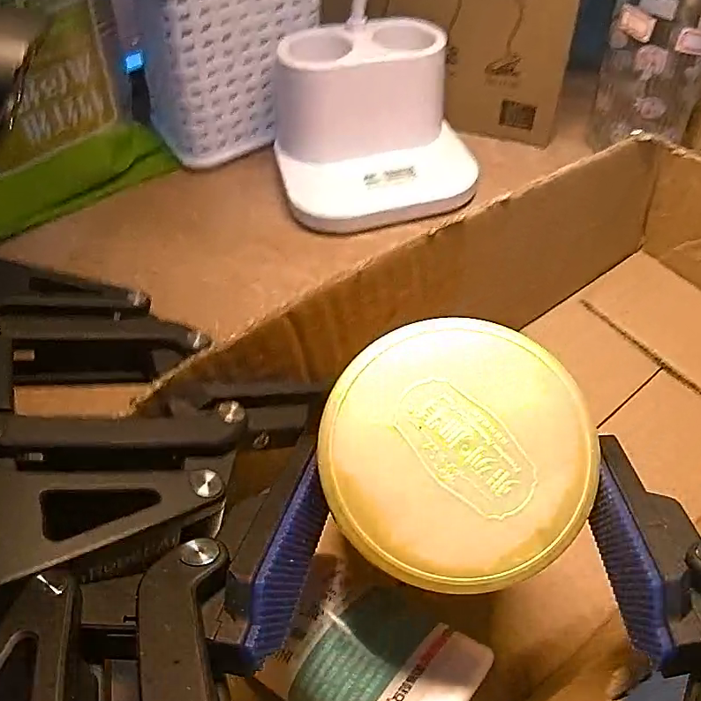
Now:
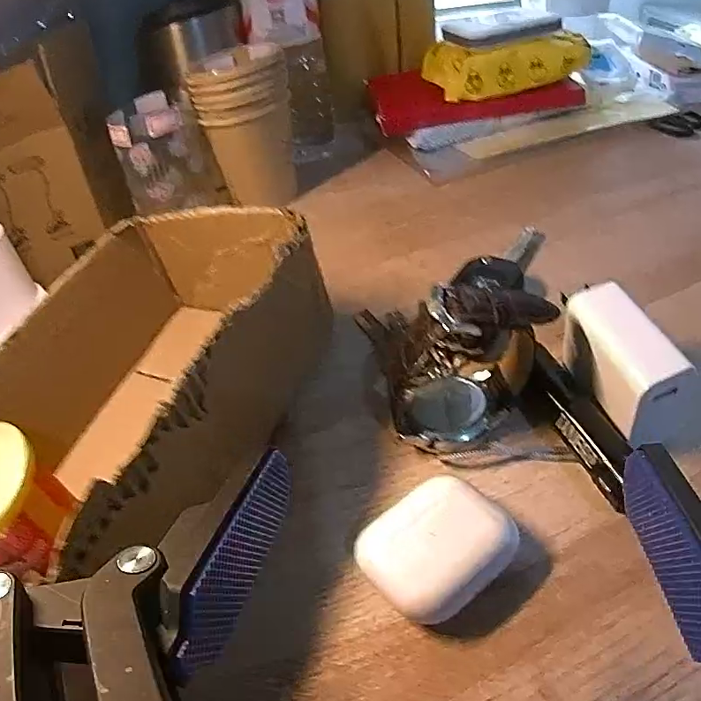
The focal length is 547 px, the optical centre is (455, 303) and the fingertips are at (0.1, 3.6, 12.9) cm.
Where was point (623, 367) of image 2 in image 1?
out of view
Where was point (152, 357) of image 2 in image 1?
[606, 296]
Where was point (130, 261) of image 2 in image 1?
[633, 178]
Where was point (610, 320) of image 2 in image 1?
out of view
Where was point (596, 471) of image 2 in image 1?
out of view
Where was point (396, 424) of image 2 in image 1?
out of view
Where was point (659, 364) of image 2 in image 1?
out of view
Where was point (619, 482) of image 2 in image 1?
out of view
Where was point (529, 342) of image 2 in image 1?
out of view
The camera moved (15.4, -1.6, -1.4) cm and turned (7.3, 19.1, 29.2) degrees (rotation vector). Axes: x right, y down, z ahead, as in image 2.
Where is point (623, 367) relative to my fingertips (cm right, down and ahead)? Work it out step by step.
Same point in image 1: out of view, so can't triangulate
Depth ≈ 19.6 cm
Right of the camera ≈ 6.3 cm
Down from the camera ≈ 2.4 cm
Offset = (right, down, depth) - fingertips = (6.3, 2.4, 19.6) - (0.1, 3.6, 12.9) = (6.2, -1.2, 6.7) cm
Between the fingers? no
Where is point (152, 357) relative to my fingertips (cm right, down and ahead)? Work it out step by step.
Same point in image 1: (606, 296)
Lens distortion: too large to triangulate
Depth ≈ 27.0 cm
Right of the camera ≈ -16.9 cm
Down from the camera ≈ 3.0 cm
Offset = (right, down, depth) - fingertips = (-16.9, 3.0, 27.0) - (0.1, 3.6, 12.9) = (-17.0, -0.6, 14.1) cm
Between the fingers? no
